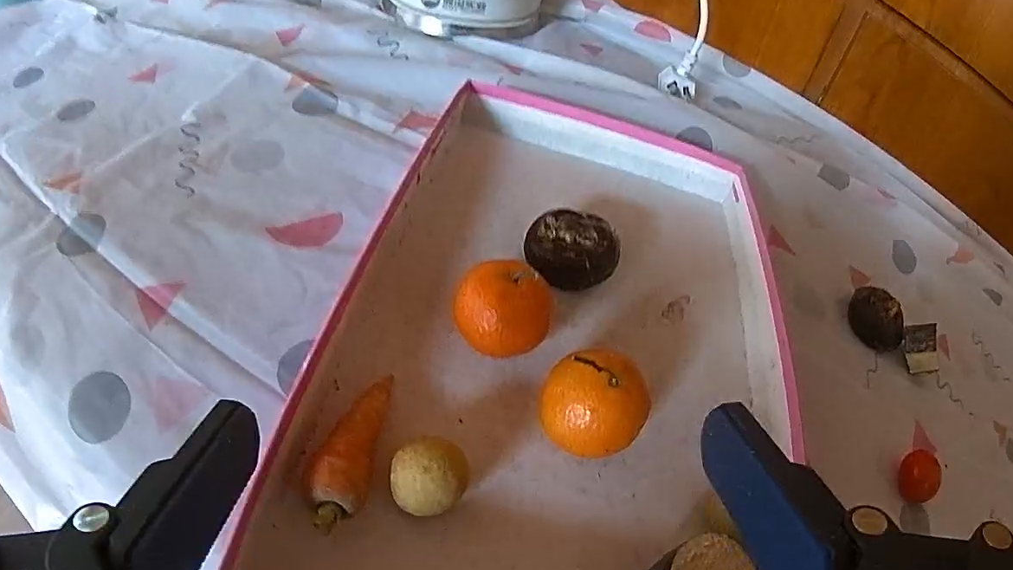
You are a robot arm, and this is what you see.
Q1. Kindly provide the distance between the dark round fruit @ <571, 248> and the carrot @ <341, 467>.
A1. Approximately 141 millimetres.

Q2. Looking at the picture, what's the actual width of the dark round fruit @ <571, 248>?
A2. Approximately 45 millimetres.

